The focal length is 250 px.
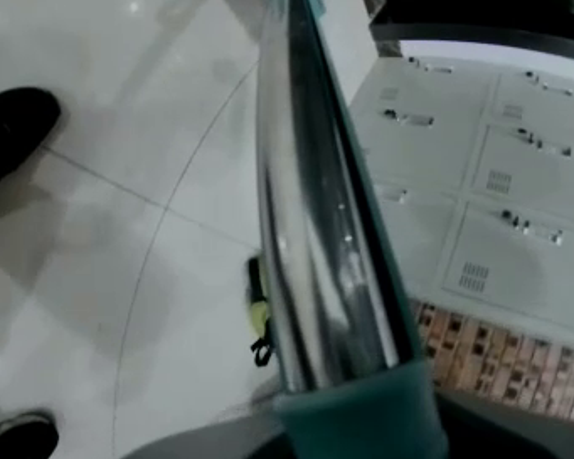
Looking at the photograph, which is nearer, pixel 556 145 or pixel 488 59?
pixel 556 145

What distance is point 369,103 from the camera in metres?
0.87

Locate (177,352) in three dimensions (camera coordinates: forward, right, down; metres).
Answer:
(0.620, -0.291, 0.290)

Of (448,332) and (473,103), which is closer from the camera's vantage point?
(473,103)

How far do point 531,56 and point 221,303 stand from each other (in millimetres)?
1263

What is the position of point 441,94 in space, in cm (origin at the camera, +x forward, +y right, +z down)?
(72.0, 47.7, -48.6)

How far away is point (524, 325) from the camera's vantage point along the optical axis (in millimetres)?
368

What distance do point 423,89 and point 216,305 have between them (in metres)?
0.95

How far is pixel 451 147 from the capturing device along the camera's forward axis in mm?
631

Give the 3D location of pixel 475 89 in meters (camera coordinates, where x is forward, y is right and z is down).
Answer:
(0.658, 0.575, -0.509)

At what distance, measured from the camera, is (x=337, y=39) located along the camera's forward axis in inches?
30.76

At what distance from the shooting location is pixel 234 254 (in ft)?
2.33

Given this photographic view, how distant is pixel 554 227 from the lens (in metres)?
0.39

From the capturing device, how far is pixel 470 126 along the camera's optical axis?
0.62 meters

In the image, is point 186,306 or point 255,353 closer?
point 186,306

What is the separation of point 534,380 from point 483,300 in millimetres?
576

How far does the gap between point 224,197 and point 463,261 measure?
60.7 centimetres

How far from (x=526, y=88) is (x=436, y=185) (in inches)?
20.23

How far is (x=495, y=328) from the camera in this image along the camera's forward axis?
0.67 metres

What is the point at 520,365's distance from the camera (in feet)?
1.86

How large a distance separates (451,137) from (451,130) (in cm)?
2.8
